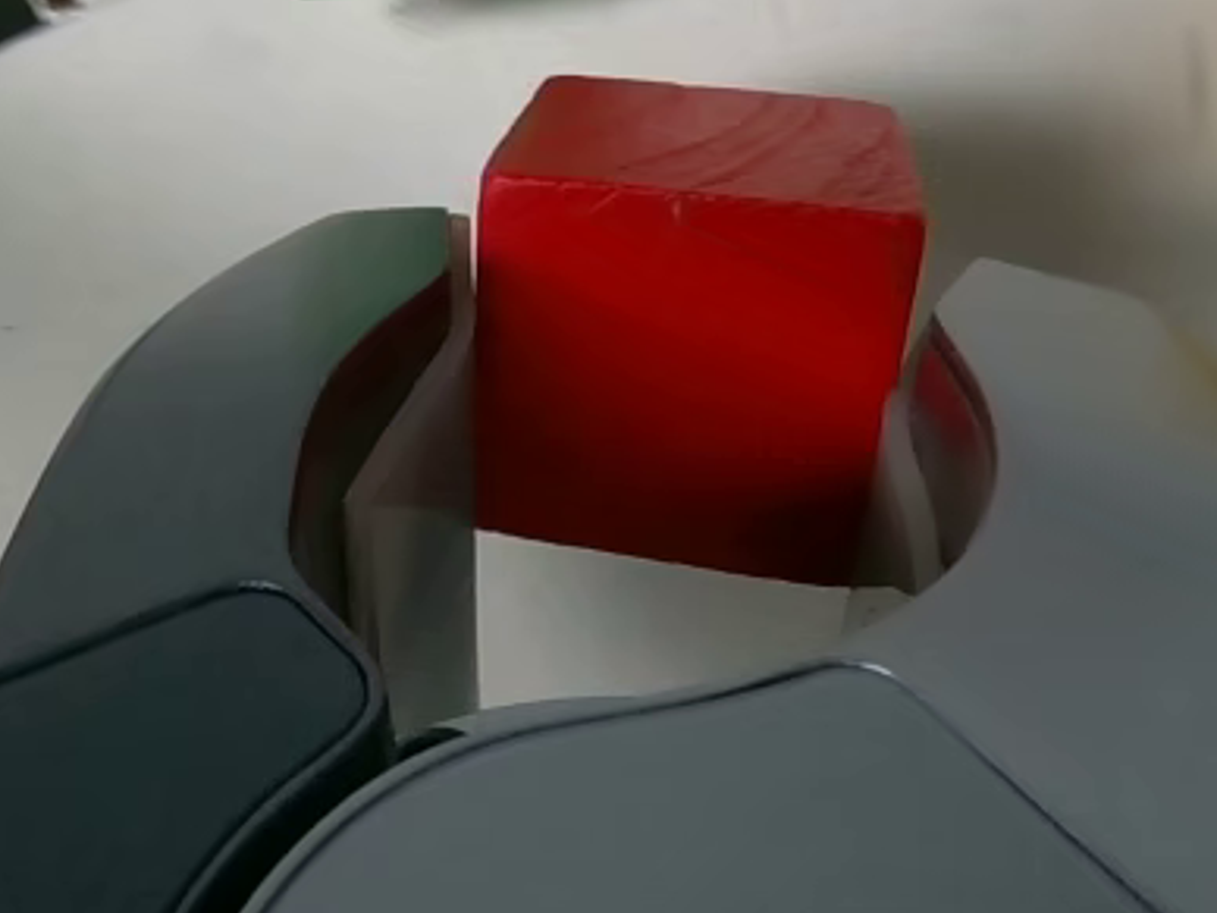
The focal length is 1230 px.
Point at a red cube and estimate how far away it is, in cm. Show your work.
Location: (701, 252)
Edges: (477, 300), (901, 350)
Span in the image = √((901 - 477)² + (350 - 300)²) = 427 px
Actual span ≈ 3.6 cm
Distance = focal length · actual span / span in the image = 1230 · 3.6 / 427 = 10.4 cm
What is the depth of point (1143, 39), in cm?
17.9
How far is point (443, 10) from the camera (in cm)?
20.6
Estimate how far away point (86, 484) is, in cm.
8.6
